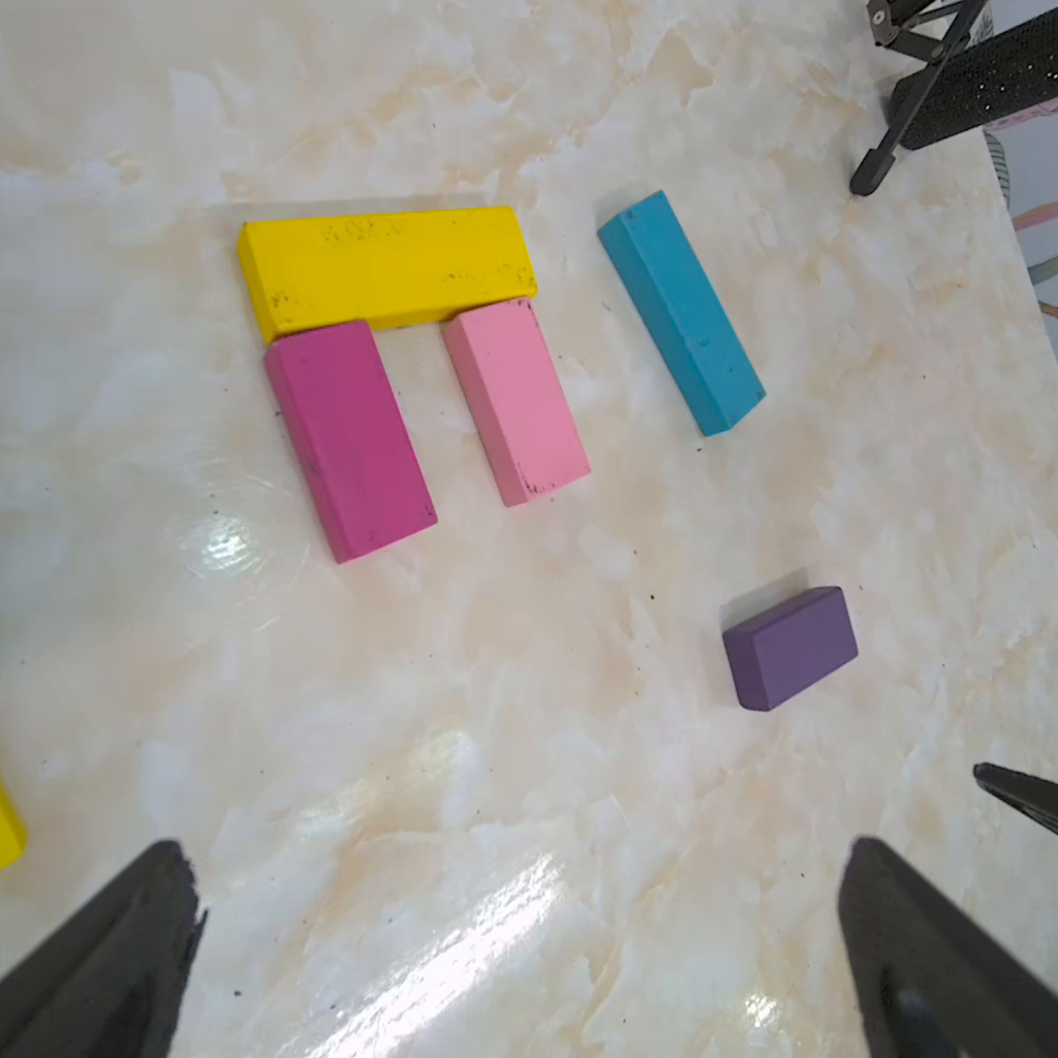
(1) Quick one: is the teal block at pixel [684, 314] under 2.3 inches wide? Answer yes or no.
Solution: Yes
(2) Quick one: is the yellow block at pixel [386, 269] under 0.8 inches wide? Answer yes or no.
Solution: No
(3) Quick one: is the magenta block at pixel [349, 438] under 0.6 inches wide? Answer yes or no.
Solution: No
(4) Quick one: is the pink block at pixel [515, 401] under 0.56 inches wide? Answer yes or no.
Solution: No
